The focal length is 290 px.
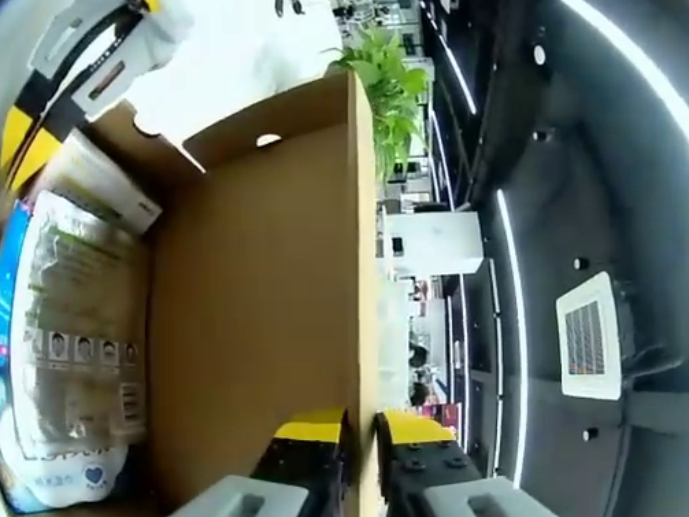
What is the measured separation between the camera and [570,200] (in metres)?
2.376

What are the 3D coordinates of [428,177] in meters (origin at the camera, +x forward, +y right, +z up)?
(5.887, 1.777, 1.756)

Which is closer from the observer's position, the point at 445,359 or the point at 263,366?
the point at 263,366

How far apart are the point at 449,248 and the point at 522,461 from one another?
4084 millimetres

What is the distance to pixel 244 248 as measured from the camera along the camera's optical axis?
0.182m

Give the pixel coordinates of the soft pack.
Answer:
(78, 317)

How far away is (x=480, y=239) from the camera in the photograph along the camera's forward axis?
538.5 centimetres

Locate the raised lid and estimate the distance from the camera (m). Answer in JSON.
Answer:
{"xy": [263, 317], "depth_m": 0.162}

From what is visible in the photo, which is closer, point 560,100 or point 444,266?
point 560,100

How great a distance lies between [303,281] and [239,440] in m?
0.106

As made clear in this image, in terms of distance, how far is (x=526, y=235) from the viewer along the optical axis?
339.9 cm

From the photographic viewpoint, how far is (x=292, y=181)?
0.603 feet

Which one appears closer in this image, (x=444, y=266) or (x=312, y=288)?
(x=312, y=288)

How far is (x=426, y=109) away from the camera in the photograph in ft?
20.020

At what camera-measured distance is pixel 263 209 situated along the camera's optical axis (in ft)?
0.611

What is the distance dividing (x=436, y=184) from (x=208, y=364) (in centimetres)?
619.4

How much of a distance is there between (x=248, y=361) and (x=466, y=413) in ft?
21.392

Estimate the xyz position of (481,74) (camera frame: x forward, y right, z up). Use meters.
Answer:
(3.601, 2.161, 3.016)

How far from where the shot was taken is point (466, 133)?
479.9cm
